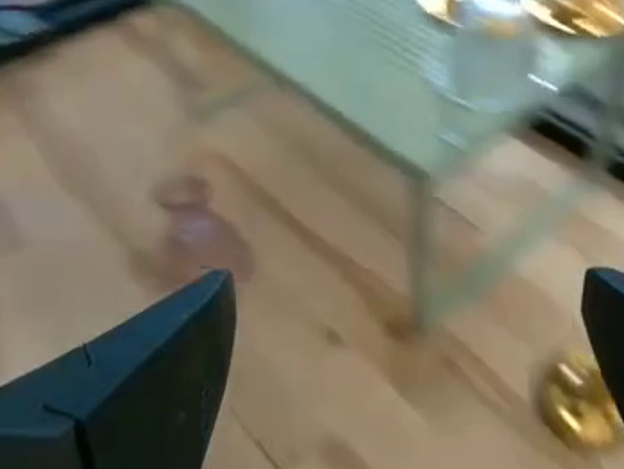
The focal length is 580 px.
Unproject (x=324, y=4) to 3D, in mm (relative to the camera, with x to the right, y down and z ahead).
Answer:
(9, -166, 413)

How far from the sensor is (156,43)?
26.70 inches

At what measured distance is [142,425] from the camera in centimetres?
7.3

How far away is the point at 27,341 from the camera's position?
17.28 inches

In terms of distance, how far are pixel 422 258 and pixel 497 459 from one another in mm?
129

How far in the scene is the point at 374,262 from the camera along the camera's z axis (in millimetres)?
450

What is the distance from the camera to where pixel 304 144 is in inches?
21.39

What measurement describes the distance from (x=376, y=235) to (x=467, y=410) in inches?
6.12

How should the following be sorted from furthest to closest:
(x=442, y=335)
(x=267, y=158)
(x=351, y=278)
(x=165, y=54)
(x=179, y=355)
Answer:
(x=165, y=54)
(x=267, y=158)
(x=351, y=278)
(x=442, y=335)
(x=179, y=355)

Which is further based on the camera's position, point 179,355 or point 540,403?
point 540,403

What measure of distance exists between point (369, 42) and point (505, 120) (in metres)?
0.113

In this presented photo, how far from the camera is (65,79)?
646mm

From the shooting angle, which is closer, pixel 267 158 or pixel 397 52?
pixel 397 52

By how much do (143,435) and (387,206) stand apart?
422 millimetres

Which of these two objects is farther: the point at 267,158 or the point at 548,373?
the point at 267,158

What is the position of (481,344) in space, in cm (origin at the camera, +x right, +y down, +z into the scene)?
(11.8, 7.6, 39.7)

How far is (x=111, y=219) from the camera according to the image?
506 mm

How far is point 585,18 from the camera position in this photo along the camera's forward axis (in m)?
0.357

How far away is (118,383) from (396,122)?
27.7 cm

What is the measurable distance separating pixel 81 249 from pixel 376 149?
0.283 metres

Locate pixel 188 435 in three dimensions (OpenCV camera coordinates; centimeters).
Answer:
(-1.7, 2.9, 8.7)

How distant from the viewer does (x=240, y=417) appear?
0.384 meters

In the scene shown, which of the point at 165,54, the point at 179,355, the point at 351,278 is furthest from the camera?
the point at 165,54
